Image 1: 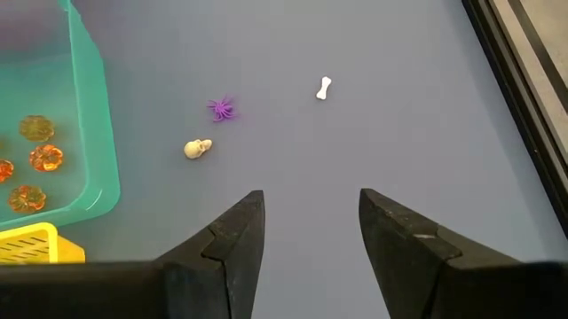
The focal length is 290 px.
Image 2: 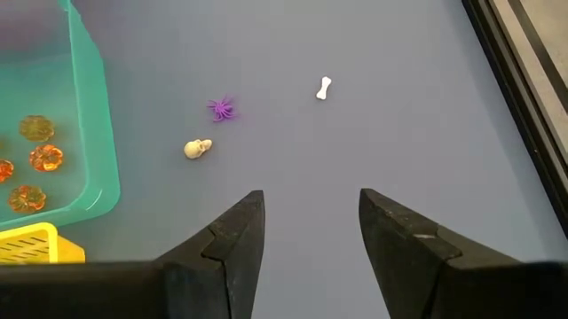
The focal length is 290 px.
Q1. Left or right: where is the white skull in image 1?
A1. left

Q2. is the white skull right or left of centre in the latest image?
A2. left

